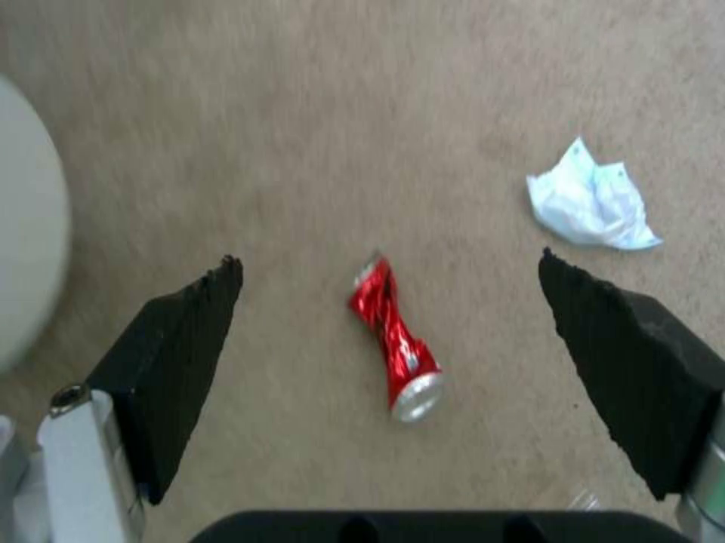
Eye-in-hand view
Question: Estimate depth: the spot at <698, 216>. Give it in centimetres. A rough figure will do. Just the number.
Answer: 38

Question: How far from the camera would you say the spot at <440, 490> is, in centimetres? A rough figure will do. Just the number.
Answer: 33

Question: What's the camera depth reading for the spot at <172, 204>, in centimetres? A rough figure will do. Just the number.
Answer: 38

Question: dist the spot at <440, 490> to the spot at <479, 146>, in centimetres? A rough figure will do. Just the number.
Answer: 26

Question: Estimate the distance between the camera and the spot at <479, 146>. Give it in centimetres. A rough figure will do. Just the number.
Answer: 40

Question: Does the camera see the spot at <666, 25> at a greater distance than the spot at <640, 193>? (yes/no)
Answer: yes

